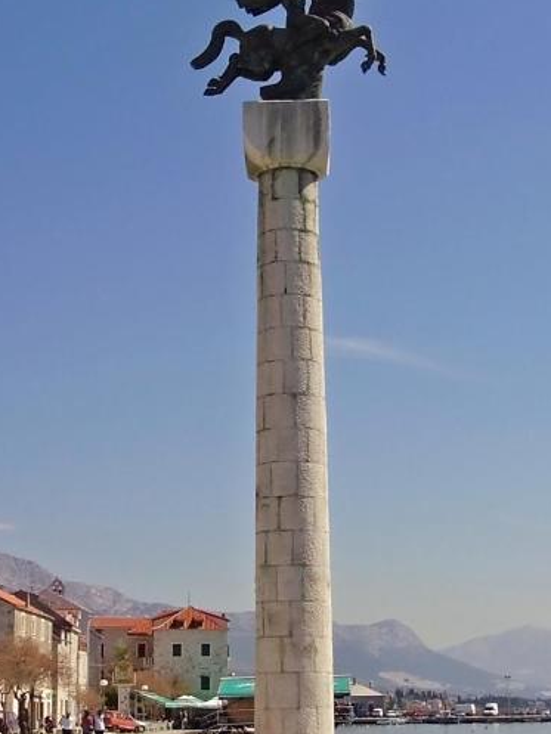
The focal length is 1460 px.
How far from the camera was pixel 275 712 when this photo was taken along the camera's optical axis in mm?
22675

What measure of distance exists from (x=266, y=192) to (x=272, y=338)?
2.48m

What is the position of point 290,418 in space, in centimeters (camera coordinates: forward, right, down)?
(2316, 23, 82)

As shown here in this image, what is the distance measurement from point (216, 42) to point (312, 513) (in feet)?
28.2

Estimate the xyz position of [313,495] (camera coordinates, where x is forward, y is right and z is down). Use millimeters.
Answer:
(23056, 607, 2029)

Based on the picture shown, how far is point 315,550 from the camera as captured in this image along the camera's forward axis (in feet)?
75.2

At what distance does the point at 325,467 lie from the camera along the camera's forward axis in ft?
76.9

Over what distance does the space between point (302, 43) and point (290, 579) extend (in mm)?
9124

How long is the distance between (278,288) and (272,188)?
173cm

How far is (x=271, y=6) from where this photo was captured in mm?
25557

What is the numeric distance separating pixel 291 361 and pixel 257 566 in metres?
3.30

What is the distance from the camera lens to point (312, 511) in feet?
75.4

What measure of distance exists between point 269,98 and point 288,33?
1224mm

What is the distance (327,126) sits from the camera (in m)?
24.1

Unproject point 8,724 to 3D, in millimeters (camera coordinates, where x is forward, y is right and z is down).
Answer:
(71727, -13176, 17612)

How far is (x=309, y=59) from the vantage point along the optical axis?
25.0m

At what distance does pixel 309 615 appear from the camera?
74.6 ft

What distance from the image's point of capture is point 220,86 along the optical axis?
25.4 meters
